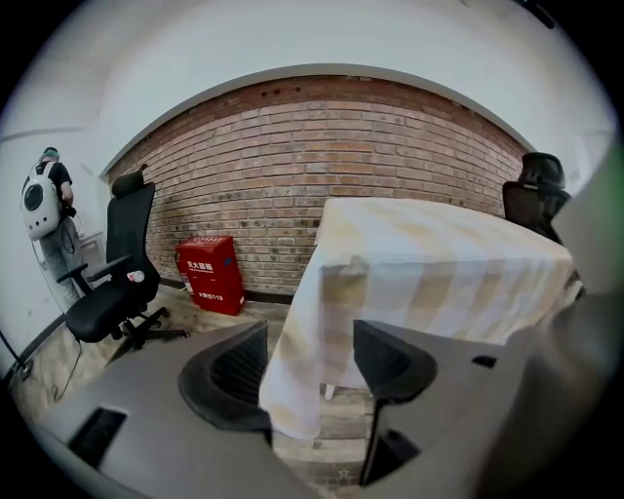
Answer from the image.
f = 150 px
The photo places the brick wall near column 292, row 146 at a depth of 69.0 centimeters.
The photo places the spot at pixel column 416, row 186 at a depth of 69.9 centimeters.
The photo places the spot at pixel column 178, row 282 at a depth of 113.6 centimeters.
The photo places the spot at pixel column 382, row 186 at a depth of 72.4 centimeters.
The photo places the spot at pixel column 230, row 303 at a depth of 90.0 centimeters.
The photo places the spot at pixel column 266, row 116 at a depth of 63.1 centimeters.
Relative to the camera, the spot at pixel column 364, row 191 sits at a depth of 74.5 centimeters.
The depth of the spot at pixel column 229, row 184 is 78.7 centimeters.
